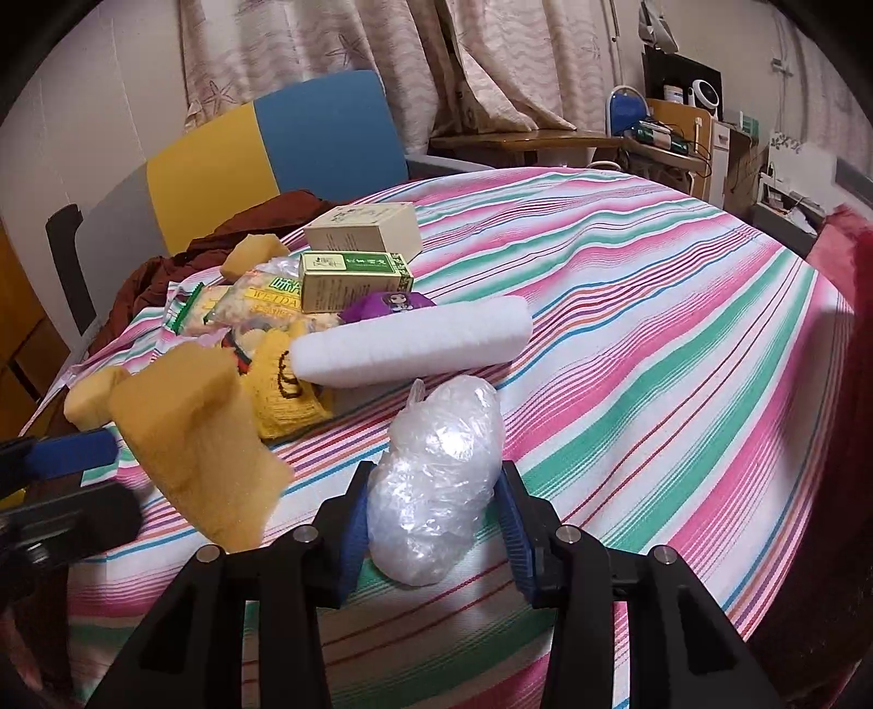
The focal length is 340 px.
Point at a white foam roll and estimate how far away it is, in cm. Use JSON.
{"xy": [477, 333], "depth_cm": 12.3}
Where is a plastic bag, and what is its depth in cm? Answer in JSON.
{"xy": [431, 486], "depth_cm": 9.5}
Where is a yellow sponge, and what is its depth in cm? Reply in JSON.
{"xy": [183, 414], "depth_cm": 8.6}
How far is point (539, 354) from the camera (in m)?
0.170
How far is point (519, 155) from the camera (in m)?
0.739
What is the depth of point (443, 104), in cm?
89.3
